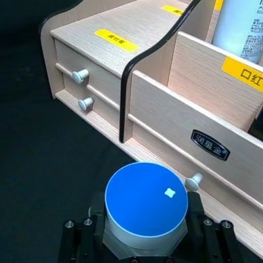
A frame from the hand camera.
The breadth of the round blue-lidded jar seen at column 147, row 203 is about 5 cm.
